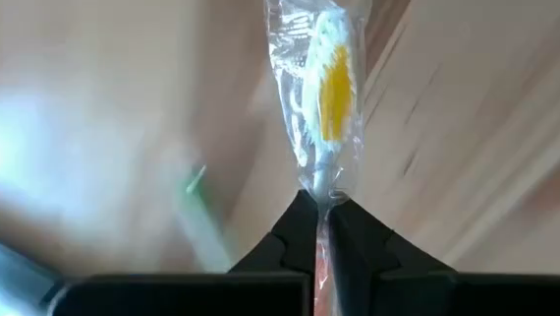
closest to lens, the point at <205, 150> or the point at <181, 23>: point at <181, 23>
the point at <10, 78> camera distance (inches): 7.9
camera range to the point at <425, 161> (inches): 5.9
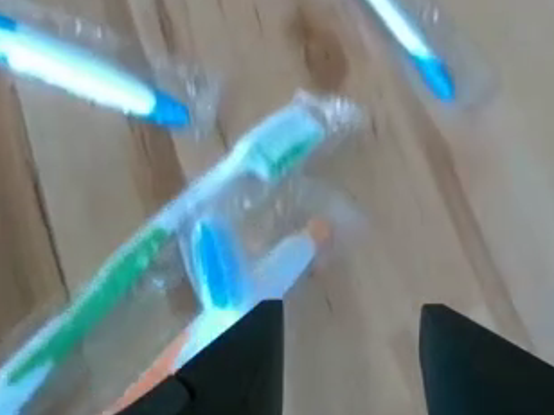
the point at <459, 202> camera distance (inches): 8.5
camera range to the point at <139, 300> (inches): 6.9
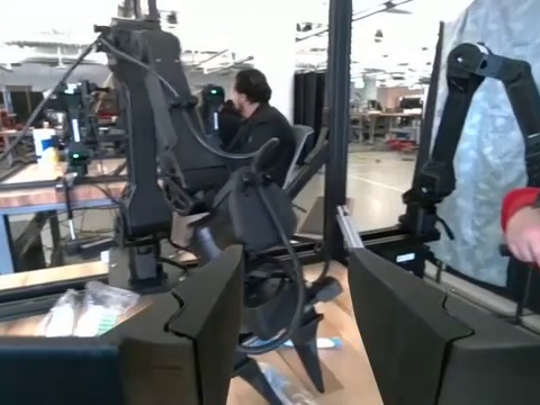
the point at <79, 242> camera distance (inches): 92.1
camera range to the point at <379, 74> (inches): 187.0
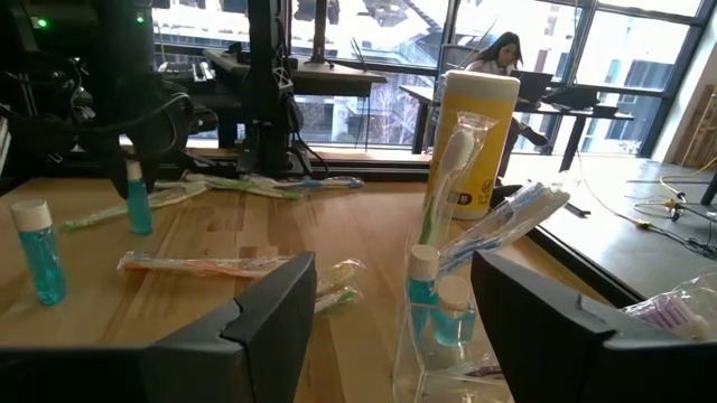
the point at <235, 150> camera distance (inches): 28.7
camera range to the point at <511, 114> (inches): 20.5
